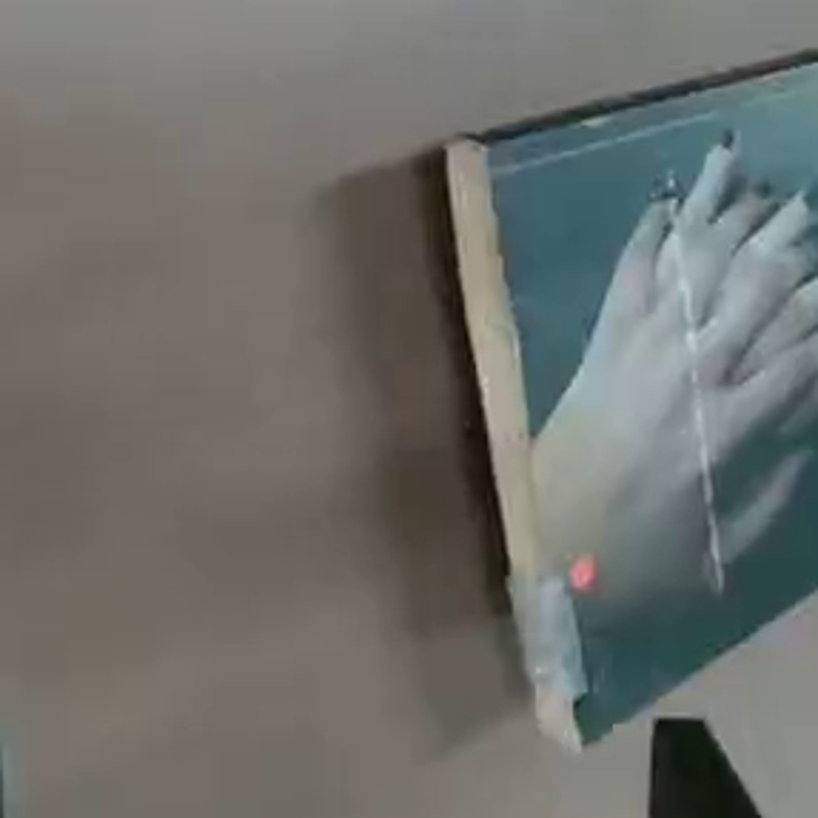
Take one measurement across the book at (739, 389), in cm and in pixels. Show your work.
True span ~ 16.4 cm
Edges: (690, 86), (777, 617)
Apparent span = sqrt((777 - 690)**2 + (617 - 86)**2) = 538 px
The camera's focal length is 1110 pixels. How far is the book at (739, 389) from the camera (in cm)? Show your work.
Distance from the camera = focal length * true span / apparent span = 1110 * 16.4 / 538 = 33.8 cm
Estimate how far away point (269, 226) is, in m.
0.27
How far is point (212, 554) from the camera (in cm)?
27.0
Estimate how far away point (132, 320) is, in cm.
25.2
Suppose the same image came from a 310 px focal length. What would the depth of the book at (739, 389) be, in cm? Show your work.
Distance from the camera = focal length * true span / apparent span = 310 * 16.4 / 538 = 9.4 cm
